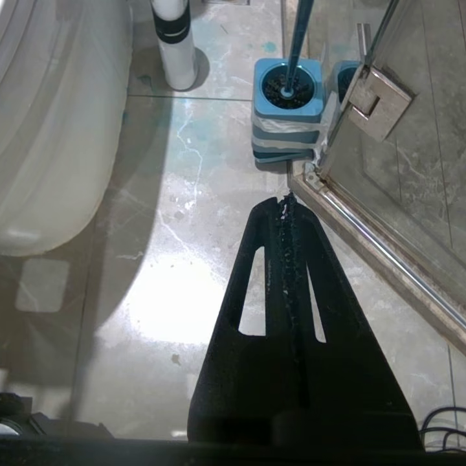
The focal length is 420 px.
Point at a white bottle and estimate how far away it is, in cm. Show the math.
Pixel: (168, 23)
Opposite edges: (159, 46), (193, 41)
Size in pixels = sqrt((193 - 159)^2 + (46 - 41)^2) = 34 px
Real size ≈ 5.5 cm
Depth = focal length * real size / size in pixels = 420 * 5.5 / 34 = 67.9 cm
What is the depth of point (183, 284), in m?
0.67
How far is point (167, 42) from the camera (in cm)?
66.3
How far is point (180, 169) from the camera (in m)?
0.73
